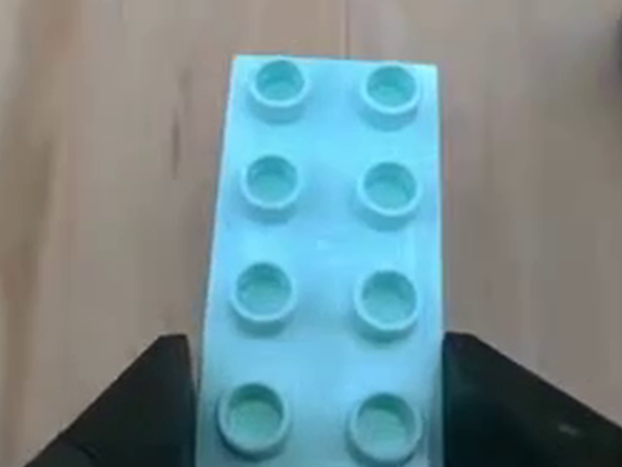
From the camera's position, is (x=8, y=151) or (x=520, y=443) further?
(x=8, y=151)

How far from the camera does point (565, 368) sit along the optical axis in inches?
5.39

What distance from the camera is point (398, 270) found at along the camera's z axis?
10.6 cm

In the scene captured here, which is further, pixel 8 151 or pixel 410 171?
pixel 8 151

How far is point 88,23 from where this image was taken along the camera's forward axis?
0.15 metres

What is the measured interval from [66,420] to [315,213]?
0.169 feet

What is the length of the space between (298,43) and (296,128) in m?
0.04

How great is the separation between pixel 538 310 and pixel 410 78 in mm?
48

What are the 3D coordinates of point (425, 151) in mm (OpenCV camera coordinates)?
(16, -12, 118)

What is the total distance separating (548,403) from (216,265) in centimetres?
4.6

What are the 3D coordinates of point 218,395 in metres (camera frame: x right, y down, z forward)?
(-0.012, 0.021, 0.102)

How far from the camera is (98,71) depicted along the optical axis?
0.15 m

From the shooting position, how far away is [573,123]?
0.514 ft

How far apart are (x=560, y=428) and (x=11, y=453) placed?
83mm

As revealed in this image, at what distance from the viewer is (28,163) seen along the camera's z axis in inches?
5.51

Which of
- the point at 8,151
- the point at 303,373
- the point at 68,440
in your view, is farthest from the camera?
the point at 8,151

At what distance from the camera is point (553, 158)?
15.3 cm

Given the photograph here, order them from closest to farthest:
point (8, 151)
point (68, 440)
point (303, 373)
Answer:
point (68, 440) → point (303, 373) → point (8, 151)

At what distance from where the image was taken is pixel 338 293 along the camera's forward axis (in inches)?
4.25

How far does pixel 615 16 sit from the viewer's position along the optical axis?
168 millimetres

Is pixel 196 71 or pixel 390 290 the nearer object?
pixel 390 290

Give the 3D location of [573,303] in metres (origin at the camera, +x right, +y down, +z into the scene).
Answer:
(0.044, 0.012, 0.142)

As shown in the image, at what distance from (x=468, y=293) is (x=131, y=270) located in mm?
57
